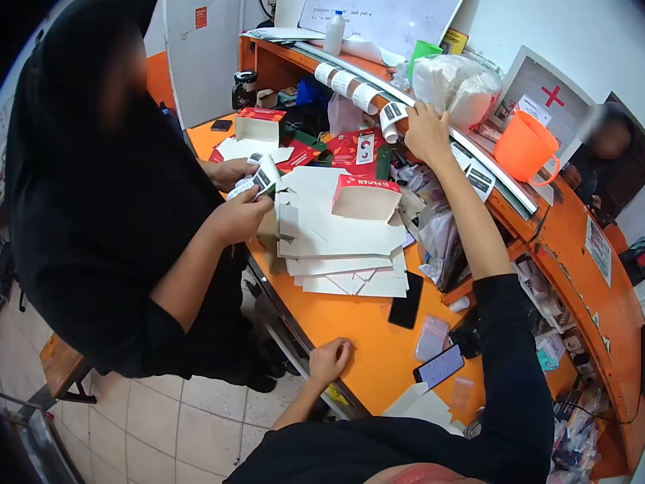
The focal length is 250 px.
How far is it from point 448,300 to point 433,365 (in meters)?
0.209

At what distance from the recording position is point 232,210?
40.7cm

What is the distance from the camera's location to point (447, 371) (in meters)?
0.543

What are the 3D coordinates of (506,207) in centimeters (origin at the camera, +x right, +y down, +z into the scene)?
(33.3, -6.7, 35.9)

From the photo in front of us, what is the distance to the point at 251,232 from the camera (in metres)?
0.434

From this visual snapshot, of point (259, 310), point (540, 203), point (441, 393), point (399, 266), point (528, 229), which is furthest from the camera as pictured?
point (259, 310)

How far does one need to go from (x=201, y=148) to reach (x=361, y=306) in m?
0.896

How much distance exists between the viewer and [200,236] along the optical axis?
380mm

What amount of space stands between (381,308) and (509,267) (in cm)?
40.5

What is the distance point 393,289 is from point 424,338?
6.53 inches

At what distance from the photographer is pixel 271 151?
0.848 metres

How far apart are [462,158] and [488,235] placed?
189 millimetres

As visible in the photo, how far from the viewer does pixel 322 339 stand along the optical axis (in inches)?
22.96

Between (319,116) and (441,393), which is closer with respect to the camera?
(441,393)

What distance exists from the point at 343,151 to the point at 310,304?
1.963 feet

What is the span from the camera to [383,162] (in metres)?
0.804

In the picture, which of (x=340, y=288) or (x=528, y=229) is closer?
(x=528, y=229)

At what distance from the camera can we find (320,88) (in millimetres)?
1038

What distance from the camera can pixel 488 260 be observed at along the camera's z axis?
0.932 ft

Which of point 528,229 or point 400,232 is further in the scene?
point 400,232

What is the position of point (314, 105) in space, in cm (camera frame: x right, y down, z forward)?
(-5.1, -64.5, 104.8)

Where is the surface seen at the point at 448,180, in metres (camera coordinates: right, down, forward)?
(0.196, -0.099, 0.346)

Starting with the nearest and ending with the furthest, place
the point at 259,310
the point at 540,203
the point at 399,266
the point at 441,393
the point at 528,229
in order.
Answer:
the point at 528,229
the point at 540,203
the point at 441,393
the point at 399,266
the point at 259,310
